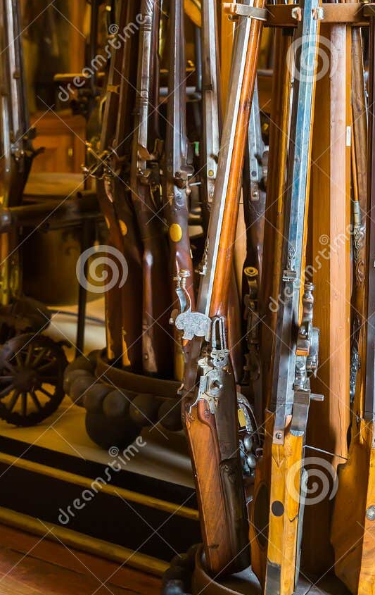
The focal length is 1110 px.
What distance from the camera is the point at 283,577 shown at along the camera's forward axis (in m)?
1.68

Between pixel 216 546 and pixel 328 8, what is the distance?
2.79ft

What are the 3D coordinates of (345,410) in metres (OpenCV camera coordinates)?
(0.25, 0.17, 1.74)

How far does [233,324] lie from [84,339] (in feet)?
3.69

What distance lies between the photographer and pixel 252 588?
174cm

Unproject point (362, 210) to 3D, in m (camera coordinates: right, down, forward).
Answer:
(0.28, -0.14, 1.73)

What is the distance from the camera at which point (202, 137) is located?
2246 mm

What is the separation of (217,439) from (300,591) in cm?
26

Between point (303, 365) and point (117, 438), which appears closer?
point (303, 365)

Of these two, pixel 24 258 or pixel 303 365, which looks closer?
pixel 303 365

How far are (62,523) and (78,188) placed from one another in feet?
3.91

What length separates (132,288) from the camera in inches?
95.0

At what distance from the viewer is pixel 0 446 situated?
99.6 inches

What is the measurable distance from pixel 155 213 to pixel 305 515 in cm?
79

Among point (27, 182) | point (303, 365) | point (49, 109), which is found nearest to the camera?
point (303, 365)

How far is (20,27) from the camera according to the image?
9.60 ft

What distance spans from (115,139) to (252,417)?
0.82m

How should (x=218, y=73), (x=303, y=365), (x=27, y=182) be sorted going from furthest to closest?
(x=27, y=182) > (x=218, y=73) > (x=303, y=365)

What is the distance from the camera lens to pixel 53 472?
7.90 feet

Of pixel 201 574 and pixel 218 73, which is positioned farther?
pixel 218 73

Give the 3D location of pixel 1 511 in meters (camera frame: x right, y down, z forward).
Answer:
(-0.41, 0.46, 2.49)

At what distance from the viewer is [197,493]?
176 cm

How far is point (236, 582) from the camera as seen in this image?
176 centimetres
